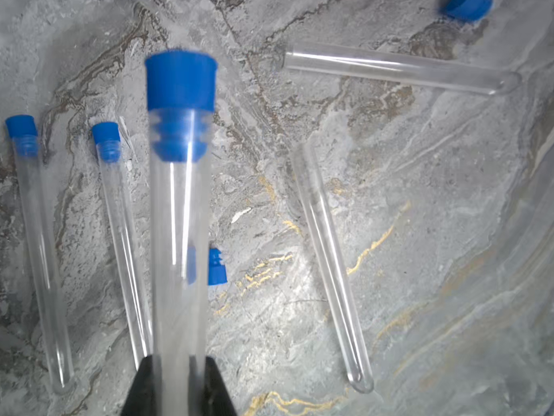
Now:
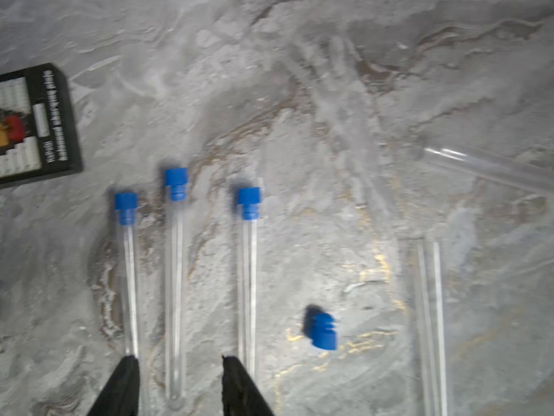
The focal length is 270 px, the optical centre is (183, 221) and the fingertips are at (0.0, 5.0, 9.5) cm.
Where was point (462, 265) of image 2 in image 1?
[345, 170]
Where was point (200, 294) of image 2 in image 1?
[77, 256]
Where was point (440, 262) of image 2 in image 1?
[321, 172]
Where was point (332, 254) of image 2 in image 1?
[211, 184]
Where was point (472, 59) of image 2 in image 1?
out of view
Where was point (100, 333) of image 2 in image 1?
out of view
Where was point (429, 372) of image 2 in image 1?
[332, 290]
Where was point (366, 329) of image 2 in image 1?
[261, 258]
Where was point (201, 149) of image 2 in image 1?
[51, 96]
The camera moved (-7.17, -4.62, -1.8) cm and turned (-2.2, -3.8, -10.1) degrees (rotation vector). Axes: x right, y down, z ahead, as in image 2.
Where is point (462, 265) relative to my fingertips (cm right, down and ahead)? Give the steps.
In image 1: (345, 170)
Lens distortion: small
Without the rotation = (345, 170) rotated by (2.2, 3.8, 10.1) degrees = (379, 189)
Parallax in x = 379 - 462 = -83 px
Pixels from centre = 379 - 183 = 196 px
Depth = (focal length · move right - pixels from centre · move ahead) / parallax = (270 · (-7.17) - 196 · (-1.8)) / (-83) = (-1935.9 - (-352.8)) / (-83) = -1583.1 / (-83) = 19.1 cm
Right of the camera ≈ 19.8 cm
Down from the camera ≈ 2.9 cm
From the fingertips = (right, down, depth) - fingertips = (19.8, 2.9, 19.1) - (0.0, 5.0, 9.5) = (19.8, -2.1, 9.6) cm
Would the fingertips close on that exact spot? no
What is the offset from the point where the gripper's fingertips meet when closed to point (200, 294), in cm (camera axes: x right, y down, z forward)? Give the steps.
In image 1: (77, 256)
Lens distortion: small
Without the rotation = (77, 256) rotated by (2.2, 3.8, 10.1) degrees = (94, 228)
Parallax in x = 94 - 200 = -106 px
Pixels from centre = 94 - 183 = -89 px
Depth = (focal length · move right - pixels from centre · move ahead) / parallax = (270 · (-7.17) - (-89) · (-1.8)) / (-106) = (-1935.9 - 160.2) / (-106) = -2096.1 / (-106) = 19.8 cm
Right of the camera ≈ 1.3 cm
Down from the camera ≈ 5.0 cm
From the fingertips = (right, down, depth) - fingertips = (1.3, 5.0, 19.8) - (0.0, 5.0, 9.5) = (1.3, 0.0, 10.3) cm
Would the fingertips close on that exact spot? no
